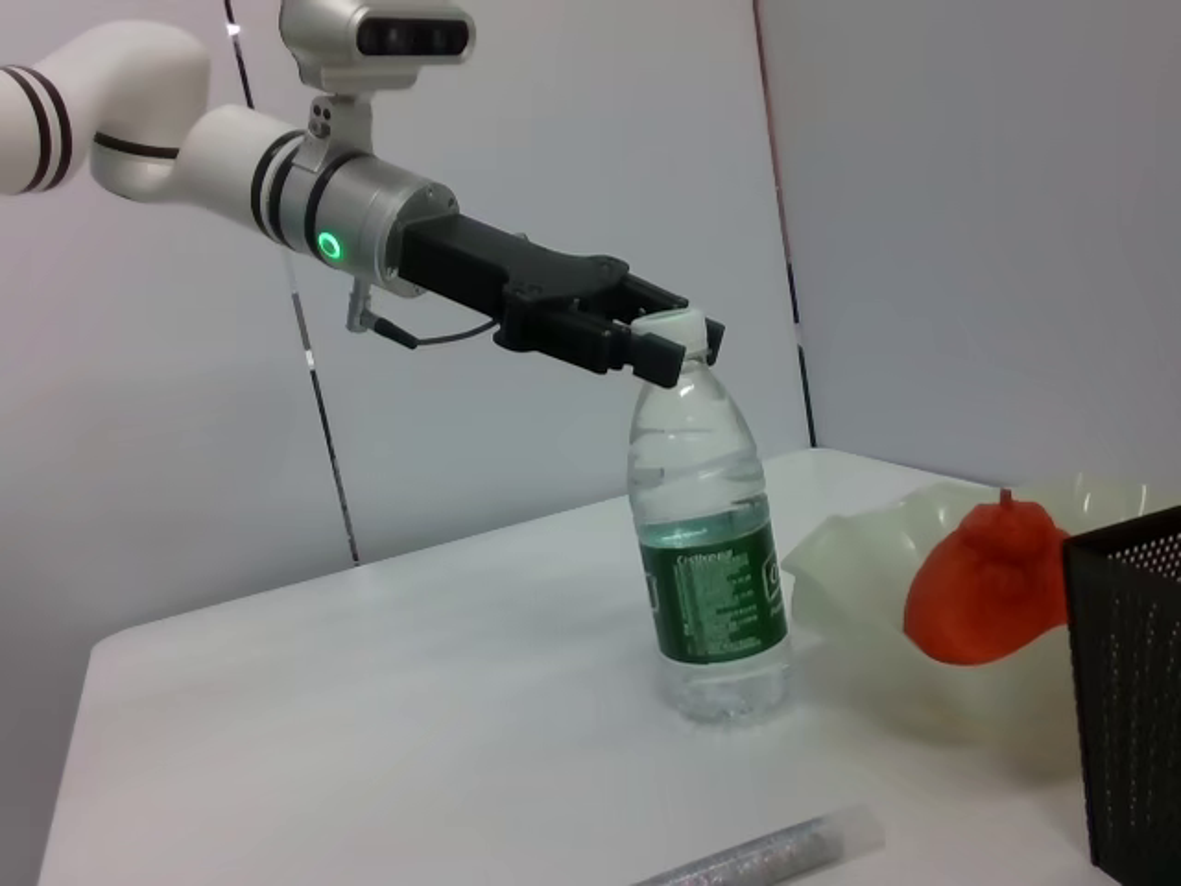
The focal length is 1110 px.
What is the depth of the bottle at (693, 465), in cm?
49.2
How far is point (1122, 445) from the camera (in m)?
0.67
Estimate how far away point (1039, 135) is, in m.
0.67
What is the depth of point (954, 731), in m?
0.46
